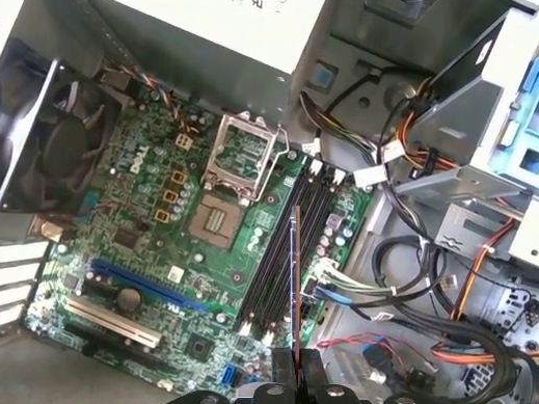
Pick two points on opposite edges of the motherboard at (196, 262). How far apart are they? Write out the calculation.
Physical size ≈ 24.6 cm
Edge pixels: (146, 380), (257, 122)
Size in pixels = √((257 − 146)² + (380 − 122)²) = 281 px
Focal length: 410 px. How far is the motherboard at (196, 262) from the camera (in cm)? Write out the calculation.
Distance from the camera = focal length × physical size / size in pixels = 410 × 24.6 / 281 = 35.9 cm
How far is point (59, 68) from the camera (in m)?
0.222
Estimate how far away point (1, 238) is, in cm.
29.4
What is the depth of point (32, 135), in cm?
22.7
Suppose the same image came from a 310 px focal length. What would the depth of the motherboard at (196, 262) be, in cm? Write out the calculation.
Distance from the camera = focal length × physical size / size in pixels = 310 × 24.6 / 281 = 27.1 cm
